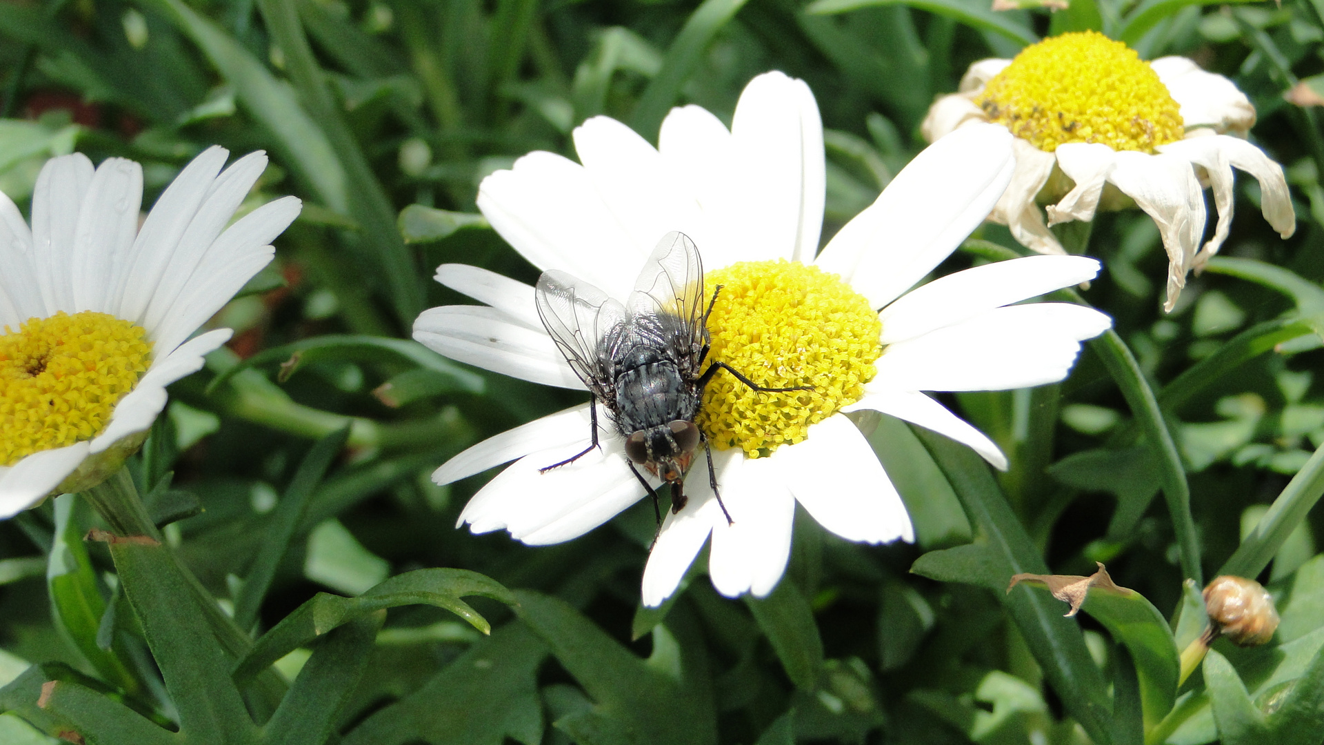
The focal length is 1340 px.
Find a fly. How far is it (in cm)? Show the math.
Location: (643, 361)
Edge pixels: (645, 263), (682, 507)
Span in pixels = √((682 - 645)² + (507 - 263)²) = 247 px
True span ≈ 1.6 cm
Distance = focal length · true span / span in pixels = 1340 · 1.6 / 247 = 8.7 cm
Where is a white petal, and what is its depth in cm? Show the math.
Location: (992, 350)
Edge pixels: (870, 382), (1111, 323)
Span in pixels = √((1111 - 870)² + (382 - 323)²) = 248 px
True span ≈ 1.4 cm
Distance = focal length · true span / span in pixels = 1340 · 1.4 / 248 = 7.6 cm
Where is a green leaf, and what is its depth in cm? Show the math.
Location: (369, 603)
Edge pixels: (237, 664), (492, 579)
Span in pixels = √((492 - 237)² + (664 - 579)²) = 269 px
True span ≈ 1.5 cm
Distance = focal length · true span / span in pixels = 1340 · 1.5 / 269 = 7.5 cm
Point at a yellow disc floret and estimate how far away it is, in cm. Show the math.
Location: (1083, 94)
Edge pixels: (988, 84), (1178, 107)
Span in pixels = √((1178 - 988)² + (107 - 84)²) = 191 px
True span ≈ 1.3 cm
Distance = focal length · true span / span in pixels = 1340 · 1.3 / 191 = 9.1 cm
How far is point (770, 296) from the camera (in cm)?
8.4
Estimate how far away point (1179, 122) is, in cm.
8.8
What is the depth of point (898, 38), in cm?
12.0
